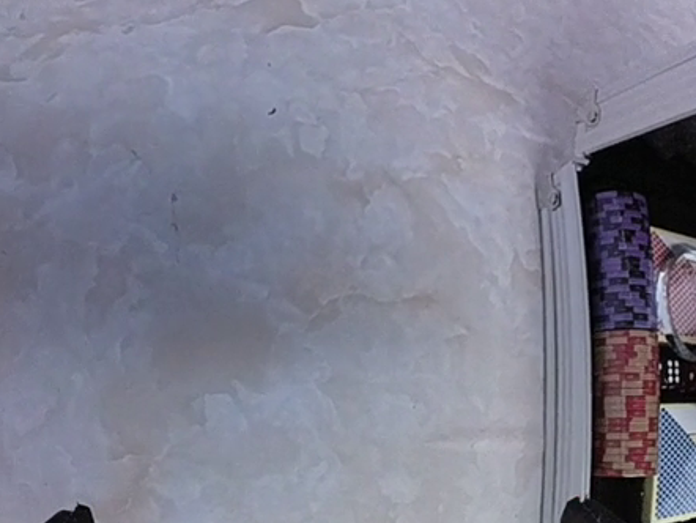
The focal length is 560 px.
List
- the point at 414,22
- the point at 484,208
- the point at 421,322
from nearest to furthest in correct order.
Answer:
the point at 421,322 → the point at 484,208 → the point at 414,22

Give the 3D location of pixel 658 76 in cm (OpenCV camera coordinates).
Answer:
(13.3, -7.9, 20.4)

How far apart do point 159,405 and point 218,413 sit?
0.02 m

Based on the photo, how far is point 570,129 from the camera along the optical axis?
0.31 meters

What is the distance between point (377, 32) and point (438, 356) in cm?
17.5

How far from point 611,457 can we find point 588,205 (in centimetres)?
12.3

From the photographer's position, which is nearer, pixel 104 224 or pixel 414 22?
pixel 104 224

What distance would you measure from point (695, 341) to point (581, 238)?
0.10m

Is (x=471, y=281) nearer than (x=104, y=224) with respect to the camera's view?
No

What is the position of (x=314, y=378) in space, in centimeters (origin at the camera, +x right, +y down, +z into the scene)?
(-1.4, 4.9, 22.9)

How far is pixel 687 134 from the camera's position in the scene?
0.24m

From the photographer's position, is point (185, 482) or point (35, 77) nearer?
point (185, 482)

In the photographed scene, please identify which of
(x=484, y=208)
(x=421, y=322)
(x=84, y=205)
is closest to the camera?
(x=84, y=205)

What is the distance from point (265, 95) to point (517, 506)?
0.23 meters

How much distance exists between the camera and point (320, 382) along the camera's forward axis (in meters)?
0.23

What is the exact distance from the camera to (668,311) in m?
0.26

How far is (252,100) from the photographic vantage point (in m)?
0.26

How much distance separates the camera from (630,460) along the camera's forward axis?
21.7cm

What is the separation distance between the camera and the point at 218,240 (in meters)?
0.23

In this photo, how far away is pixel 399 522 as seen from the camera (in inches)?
8.77

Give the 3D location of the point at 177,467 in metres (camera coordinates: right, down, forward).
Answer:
(-0.067, 0.081, 0.203)

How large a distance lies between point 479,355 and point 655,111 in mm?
136

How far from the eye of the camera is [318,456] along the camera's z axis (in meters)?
0.22
